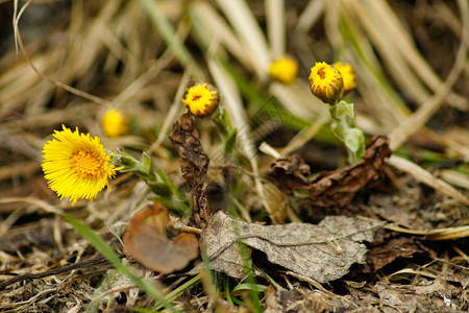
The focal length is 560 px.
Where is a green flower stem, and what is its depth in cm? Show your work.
Pixel: (152, 179)
Edges: (117, 151), (190, 211)
Apparent size = sqrt((190 - 117)**2 + (211 - 151)**2) = 94 px
Physical size ~ 3.4 cm
Depth = focal length * physical size / apparent size = 560 * 3.4 / 94 = 20.3 cm
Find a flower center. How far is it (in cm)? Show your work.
Pixel: (87, 164)
Edges: (72, 154), (101, 173)
Apparent size = sqrt((101 - 72)**2 + (173 - 154)**2) = 35 px
Physical size ~ 1.2 cm
Depth = focal length * physical size / apparent size = 560 * 1.2 / 35 = 19.2 cm
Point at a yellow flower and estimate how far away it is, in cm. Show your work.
Pixel: (76, 165)
Edges: (52, 140), (100, 190)
Apparent size = sqrt((100 - 52)**2 + (190 - 140)**2) = 69 px
Physical size ~ 2.4 cm
Depth = focal length * physical size / apparent size = 560 * 2.4 / 69 = 19.5 cm
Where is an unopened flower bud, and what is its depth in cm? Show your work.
Pixel: (326, 82)
Edges: (317, 63), (335, 102)
Apparent size = sqrt((335 - 317)**2 + (102 - 63)**2) = 43 px
Physical size ~ 1.5 cm
Depth = focal length * physical size / apparent size = 560 * 1.5 / 43 = 19.5 cm
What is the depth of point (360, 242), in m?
0.196
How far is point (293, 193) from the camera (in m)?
0.217
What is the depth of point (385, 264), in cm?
19.3
